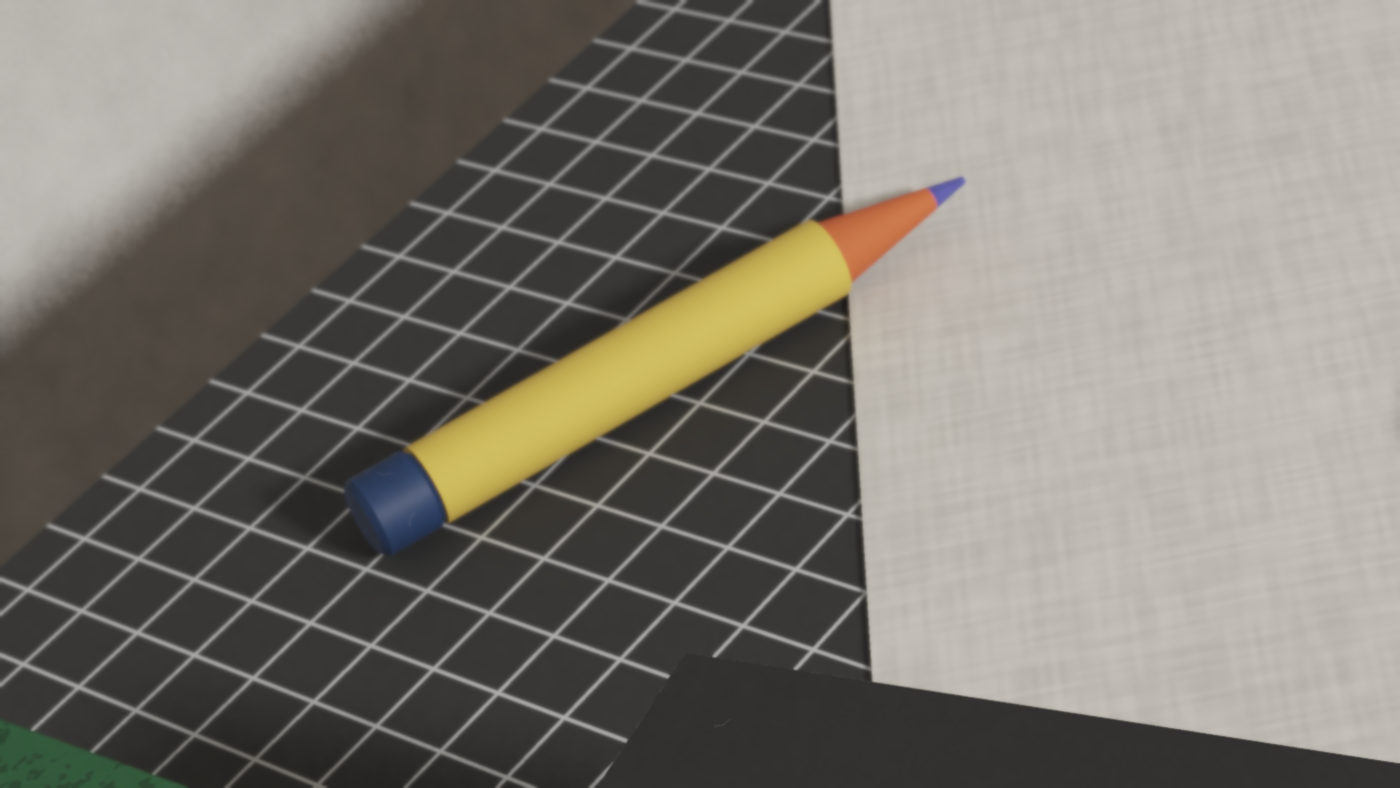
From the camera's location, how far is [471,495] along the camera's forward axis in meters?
0.534

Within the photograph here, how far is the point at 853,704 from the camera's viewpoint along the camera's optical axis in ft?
1.289

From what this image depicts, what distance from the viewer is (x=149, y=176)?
79.6cm

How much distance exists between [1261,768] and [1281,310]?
0.554 feet

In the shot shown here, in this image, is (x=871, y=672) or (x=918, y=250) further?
(x=918, y=250)

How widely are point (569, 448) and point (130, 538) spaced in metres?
0.072

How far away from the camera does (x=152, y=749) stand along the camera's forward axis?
517 millimetres

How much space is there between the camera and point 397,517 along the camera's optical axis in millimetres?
529

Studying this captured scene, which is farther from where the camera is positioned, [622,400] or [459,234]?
[459,234]

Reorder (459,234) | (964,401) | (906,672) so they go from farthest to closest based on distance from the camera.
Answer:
(459,234)
(964,401)
(906,672)

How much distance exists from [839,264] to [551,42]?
1.140 ft

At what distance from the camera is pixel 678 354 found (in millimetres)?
542

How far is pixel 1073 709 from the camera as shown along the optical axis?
474 mm

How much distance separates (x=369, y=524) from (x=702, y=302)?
6.0cm

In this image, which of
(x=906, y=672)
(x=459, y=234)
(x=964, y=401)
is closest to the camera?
(x=906, y=672)

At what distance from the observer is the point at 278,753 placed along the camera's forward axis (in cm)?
50.9

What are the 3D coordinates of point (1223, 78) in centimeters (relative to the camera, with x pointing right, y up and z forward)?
(8.3, 5.0, 57.9)

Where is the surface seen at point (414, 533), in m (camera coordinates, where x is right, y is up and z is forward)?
(-0.042, -0.020, 0.532)

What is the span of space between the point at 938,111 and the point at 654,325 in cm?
7.6

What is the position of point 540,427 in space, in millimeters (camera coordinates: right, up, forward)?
(-23, -5, 536)

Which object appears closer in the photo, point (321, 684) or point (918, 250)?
point (321, 684)

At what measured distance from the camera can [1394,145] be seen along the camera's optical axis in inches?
21.78

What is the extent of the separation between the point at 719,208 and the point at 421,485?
0.277ft
